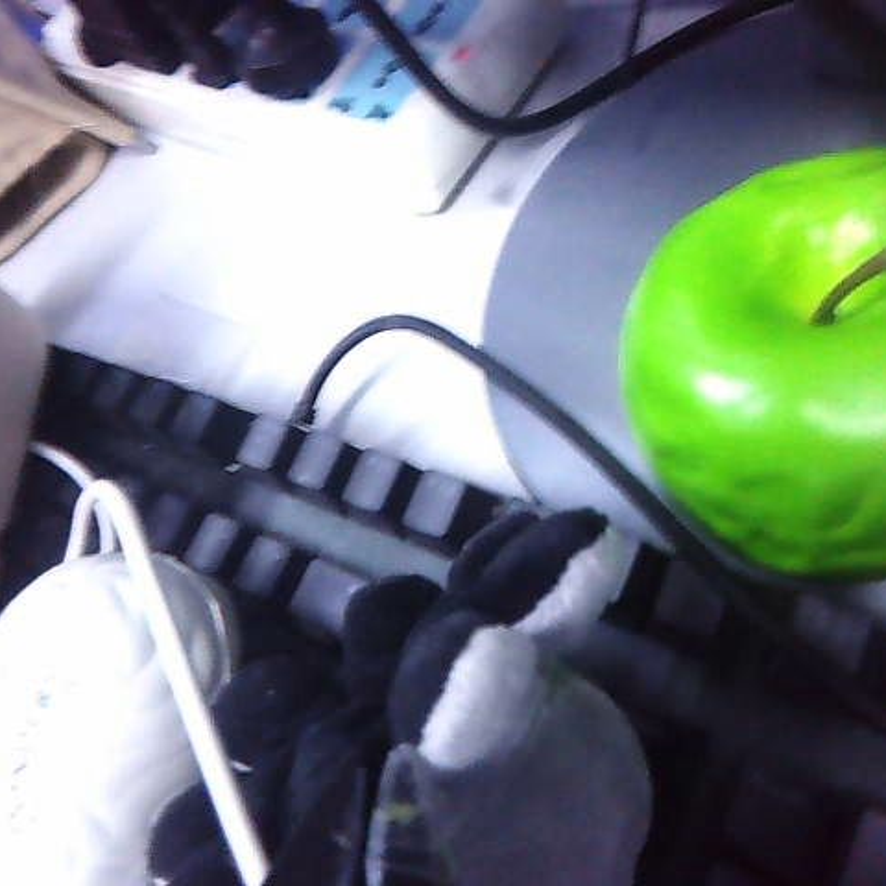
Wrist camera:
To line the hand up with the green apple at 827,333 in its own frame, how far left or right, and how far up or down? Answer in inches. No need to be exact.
3 inches to the right, 1 inch up

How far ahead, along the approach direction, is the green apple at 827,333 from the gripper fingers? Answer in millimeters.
about 66 millimeters

